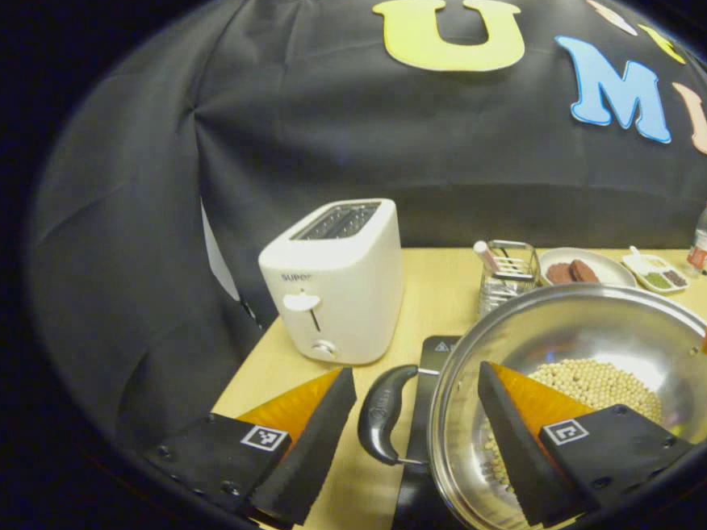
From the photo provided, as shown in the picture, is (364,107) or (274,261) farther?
(364,107)

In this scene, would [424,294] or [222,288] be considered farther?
[222,288]

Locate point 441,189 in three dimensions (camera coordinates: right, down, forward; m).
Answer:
(0.181, -0.183, 0.504)

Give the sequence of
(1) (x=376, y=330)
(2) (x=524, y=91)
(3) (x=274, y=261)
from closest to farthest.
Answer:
(3) (x=274, y=261), (1) (x=376, y=330), (2) (x=524, y=91)

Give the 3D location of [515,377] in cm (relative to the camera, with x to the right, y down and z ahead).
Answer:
(8.1, 6.9, 10.4)

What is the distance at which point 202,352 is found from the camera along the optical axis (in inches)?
21.93

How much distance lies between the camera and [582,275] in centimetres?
33.5

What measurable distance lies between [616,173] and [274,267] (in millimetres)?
720

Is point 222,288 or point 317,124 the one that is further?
point 222,288

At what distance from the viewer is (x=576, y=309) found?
17.2 centimetres

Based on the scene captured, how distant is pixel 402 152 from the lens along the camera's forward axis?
483 millimetres

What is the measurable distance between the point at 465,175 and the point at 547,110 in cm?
26.5

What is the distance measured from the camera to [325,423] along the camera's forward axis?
9.2cm

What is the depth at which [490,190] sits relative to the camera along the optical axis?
47.1 cm

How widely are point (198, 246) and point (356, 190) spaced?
444 millimetres

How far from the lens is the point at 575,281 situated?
0.346 metres

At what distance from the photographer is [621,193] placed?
337 mm

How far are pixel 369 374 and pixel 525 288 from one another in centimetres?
23.9

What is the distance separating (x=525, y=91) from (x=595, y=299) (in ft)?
1.635

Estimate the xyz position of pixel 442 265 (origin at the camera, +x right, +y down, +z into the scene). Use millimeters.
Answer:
(180, 2, 500)

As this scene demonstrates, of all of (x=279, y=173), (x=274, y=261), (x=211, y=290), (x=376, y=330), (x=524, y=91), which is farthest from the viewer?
(x=211, y=290)

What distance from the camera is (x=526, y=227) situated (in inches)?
19.03

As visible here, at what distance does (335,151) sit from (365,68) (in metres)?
0.228
